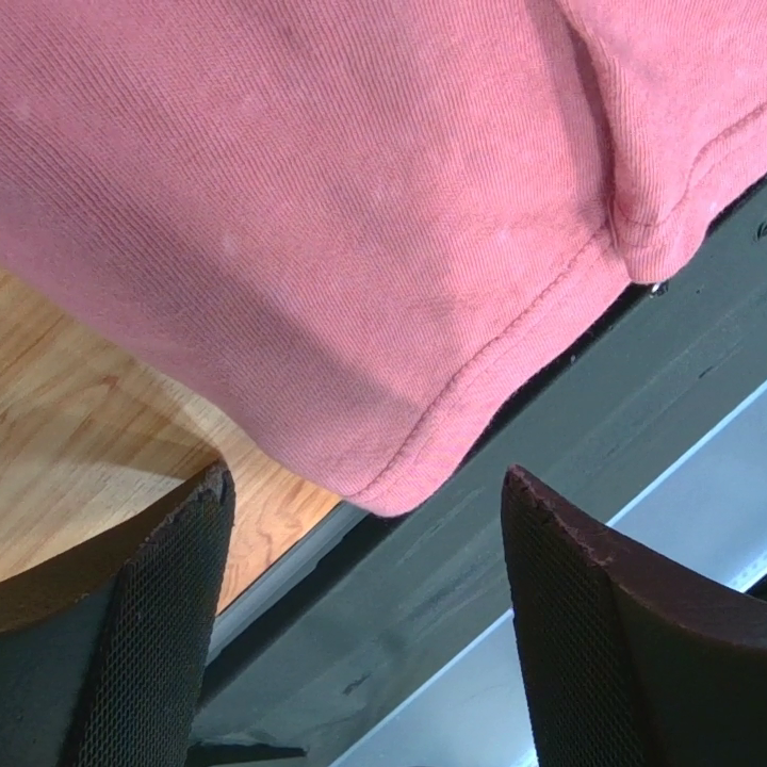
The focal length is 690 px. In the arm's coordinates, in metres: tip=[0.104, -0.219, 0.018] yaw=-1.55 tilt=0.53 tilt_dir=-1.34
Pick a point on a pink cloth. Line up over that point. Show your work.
Pink cloth: at (340, 195)
Spot straight below the gripper: (352, 464)
Gap right in the image ~ 0.004 m
Gap up in the image ~ 0.059 m
Image right, in the arm's axes = (cos(yaw), sin(yaw)) = (cos(-1.55), sin(-1.55)) = (0.021, -1.000)
Image up, in the arm's axes = (-sin(yaw), cos(yaw)) = (1.000, 0.021)
Move = gap right * image right + gap up * image up = 0.004 * (0.021, -1.000) + 0.059 * (1.000, 0.021) = (0.059, -0.003) m
Goal = tip + move = (0.104, -0.219) + (0.059, -0.003) = (0.163, -0.222) m
Length of the move = sqrt(0.059**2 + (-0.003)**2) = 0.059 m
Lined up to begin with (within 0.02 m)? 0.059 >= 0.02, so no
